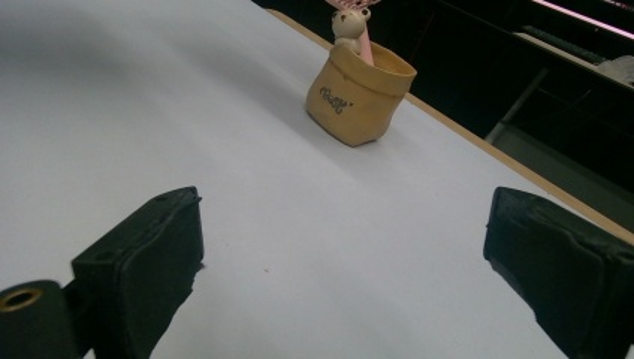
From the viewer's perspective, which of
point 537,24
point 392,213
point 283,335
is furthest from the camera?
point 537,24

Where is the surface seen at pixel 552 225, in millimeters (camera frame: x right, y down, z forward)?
(52, 10, 71)

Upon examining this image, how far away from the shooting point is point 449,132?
1.387ft

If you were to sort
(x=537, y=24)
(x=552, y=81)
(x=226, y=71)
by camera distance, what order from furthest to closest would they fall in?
(x=552, y=81) > (x=537, y=24) > (x=226, y=71)

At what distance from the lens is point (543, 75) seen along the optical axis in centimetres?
137.2

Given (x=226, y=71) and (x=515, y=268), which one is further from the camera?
(x=226, y=71)

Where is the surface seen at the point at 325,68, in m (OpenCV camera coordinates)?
(0.008, -0.102, 0.298)

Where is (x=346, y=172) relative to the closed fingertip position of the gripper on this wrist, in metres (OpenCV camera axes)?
(0.016, -0.012, 0.159)

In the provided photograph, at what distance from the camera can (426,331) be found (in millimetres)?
178

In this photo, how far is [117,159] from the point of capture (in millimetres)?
201

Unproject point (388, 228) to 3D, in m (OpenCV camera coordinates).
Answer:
(0.052, 0.035, 0.235)

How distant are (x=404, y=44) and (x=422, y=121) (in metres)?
1.706

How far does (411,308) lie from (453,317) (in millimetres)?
28

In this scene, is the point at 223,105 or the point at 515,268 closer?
the point at 515,268

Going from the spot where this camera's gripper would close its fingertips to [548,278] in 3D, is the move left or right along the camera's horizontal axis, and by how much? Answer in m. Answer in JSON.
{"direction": "right", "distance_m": 0.042}

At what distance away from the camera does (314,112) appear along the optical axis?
0.313 meters

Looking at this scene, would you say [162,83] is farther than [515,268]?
Yes

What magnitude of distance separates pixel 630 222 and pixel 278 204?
5.826 ft

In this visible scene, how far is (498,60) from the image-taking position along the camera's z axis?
1516 millimetres

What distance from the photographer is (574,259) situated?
0.212 ft

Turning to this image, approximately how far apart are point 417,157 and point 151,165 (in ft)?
0.809

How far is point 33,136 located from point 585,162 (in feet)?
6.265

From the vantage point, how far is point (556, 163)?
4.864 ft

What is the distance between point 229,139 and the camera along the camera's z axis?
25.3 cm

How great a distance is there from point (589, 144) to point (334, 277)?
177.7 cm

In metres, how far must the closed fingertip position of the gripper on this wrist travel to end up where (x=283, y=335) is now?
0.081

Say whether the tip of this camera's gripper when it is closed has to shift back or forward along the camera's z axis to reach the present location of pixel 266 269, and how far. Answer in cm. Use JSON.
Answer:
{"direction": "forward", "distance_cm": 6.3}
